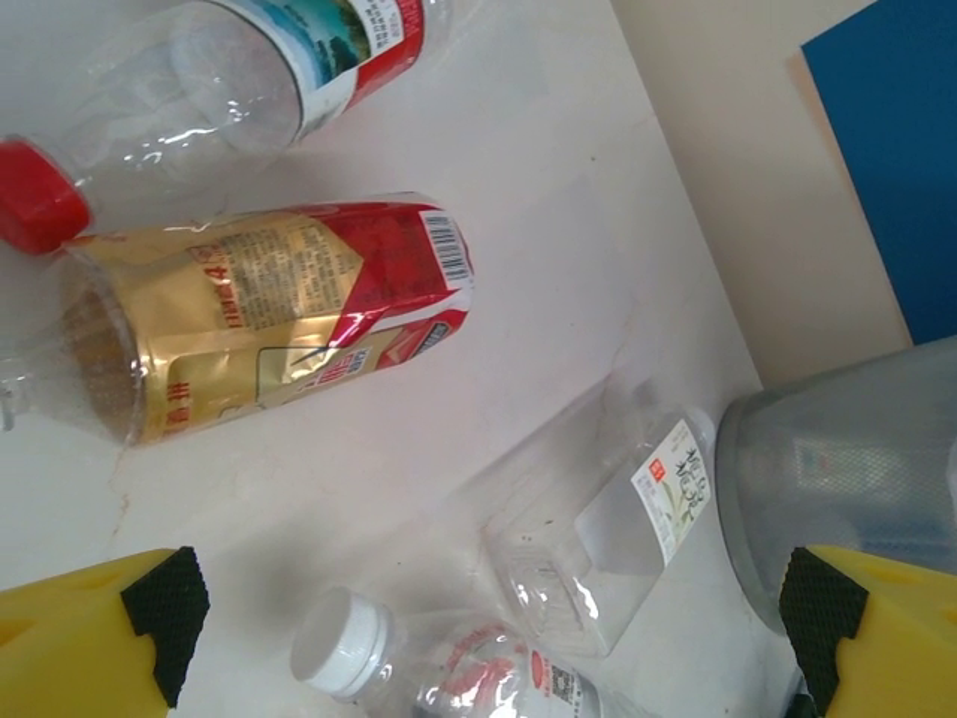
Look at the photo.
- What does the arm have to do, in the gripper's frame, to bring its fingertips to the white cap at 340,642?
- 1.8in left, then 3.6in down, then 2.4in forward
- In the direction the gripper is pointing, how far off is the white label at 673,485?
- About 8.0in
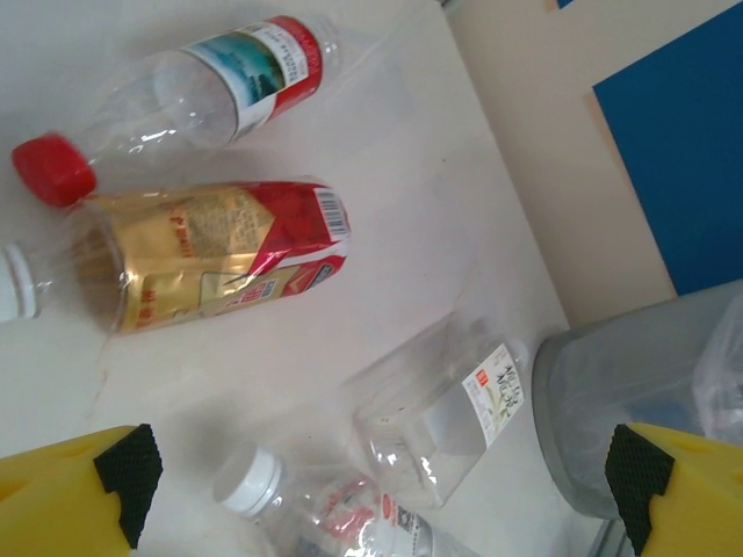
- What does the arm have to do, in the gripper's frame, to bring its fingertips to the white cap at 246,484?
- 2.4in left, then 4.2in down, then 3.1in forward
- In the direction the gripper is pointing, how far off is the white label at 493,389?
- About 8.7in
